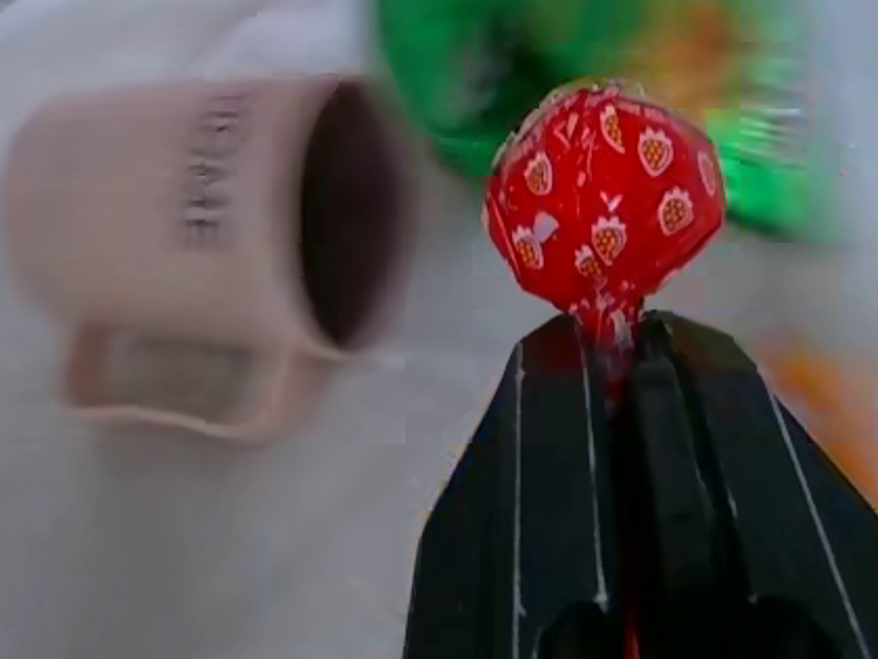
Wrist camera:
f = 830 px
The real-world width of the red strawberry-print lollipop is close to 2.5 cm.
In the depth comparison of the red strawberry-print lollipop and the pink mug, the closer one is the red strawberry-print lollipop.
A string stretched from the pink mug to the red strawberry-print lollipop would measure 13.8 cm.
